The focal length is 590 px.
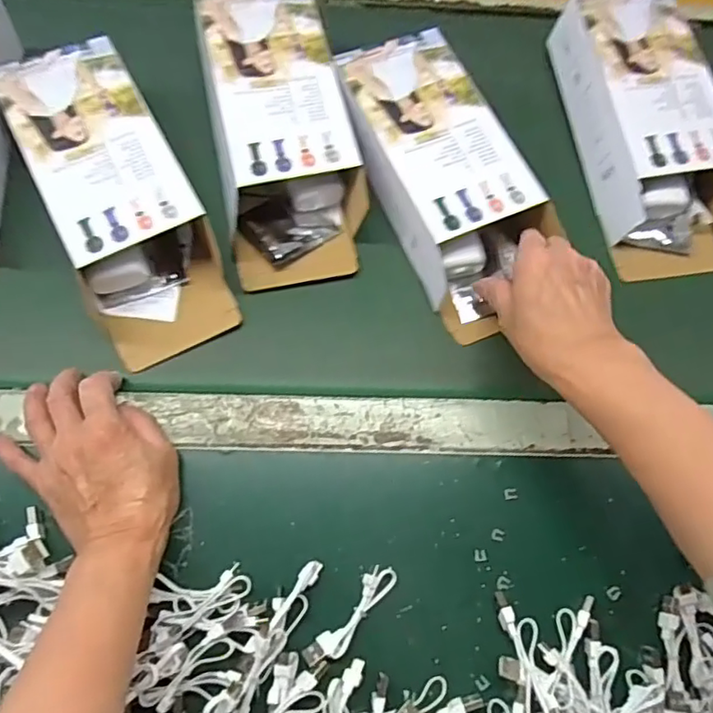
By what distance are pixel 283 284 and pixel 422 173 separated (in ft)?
0.45

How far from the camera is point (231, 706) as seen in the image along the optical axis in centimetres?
32.7

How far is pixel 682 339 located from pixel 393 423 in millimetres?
310

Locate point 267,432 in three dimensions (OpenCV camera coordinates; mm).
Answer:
(-65, 57, 429)

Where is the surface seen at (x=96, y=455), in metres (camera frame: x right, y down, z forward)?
(-0.165, 0.063, 0.371)

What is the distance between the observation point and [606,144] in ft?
1.66

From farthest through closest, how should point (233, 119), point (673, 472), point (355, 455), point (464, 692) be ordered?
point (233, 119), point (355, 455), point (464, 692), point (673, 472)

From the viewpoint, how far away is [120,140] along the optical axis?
46.4cm

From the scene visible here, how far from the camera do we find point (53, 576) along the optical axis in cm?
36.3

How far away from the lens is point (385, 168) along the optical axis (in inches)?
18.65

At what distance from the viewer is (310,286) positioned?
1.583ft

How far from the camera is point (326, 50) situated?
50.4cm

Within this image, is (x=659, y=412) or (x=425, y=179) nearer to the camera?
(x=659, y=412)

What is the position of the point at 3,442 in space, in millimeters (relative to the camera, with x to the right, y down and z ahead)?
(-240, 59, 400)

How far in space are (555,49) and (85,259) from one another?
0.45m

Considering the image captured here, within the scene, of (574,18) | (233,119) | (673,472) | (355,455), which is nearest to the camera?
(673,472)

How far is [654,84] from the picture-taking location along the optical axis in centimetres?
50.8

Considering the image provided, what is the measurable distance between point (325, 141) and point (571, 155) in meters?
0.23

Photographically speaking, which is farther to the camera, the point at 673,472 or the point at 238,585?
the point at 238,585

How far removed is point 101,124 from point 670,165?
44.4 centimetres

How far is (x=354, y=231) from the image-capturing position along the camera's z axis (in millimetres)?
495

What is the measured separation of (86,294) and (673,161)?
0.47m

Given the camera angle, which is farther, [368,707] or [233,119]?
[233,119]
